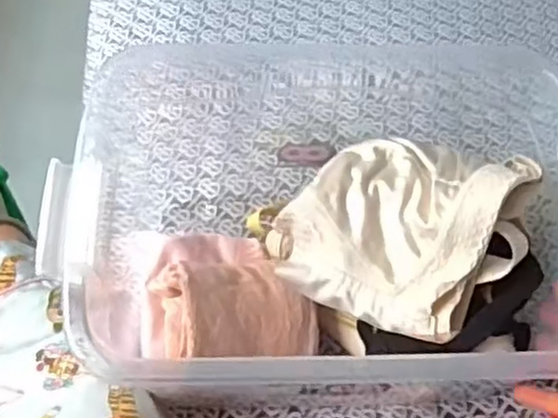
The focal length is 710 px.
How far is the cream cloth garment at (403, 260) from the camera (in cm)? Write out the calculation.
Edge pixels: (265, 245), (530, 245)
Actual size: about 18.5 cm
Apparent size = 530 - 265 = 265 px
Distance = focal length * actual size / apparent size = 710 * 18.5 / 265 = 49.6 cm
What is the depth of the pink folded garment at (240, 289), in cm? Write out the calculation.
Edge pixels: (141, 305), (315, 306)
Actual size: about 13.4 cm
Apparent size = sqrt((315 - 141)^2 + (306 - 305)^2) = 174 px
Distance = focal length * actual size / apparent size = 710 * 13.4 / 174 = 54.7 cm
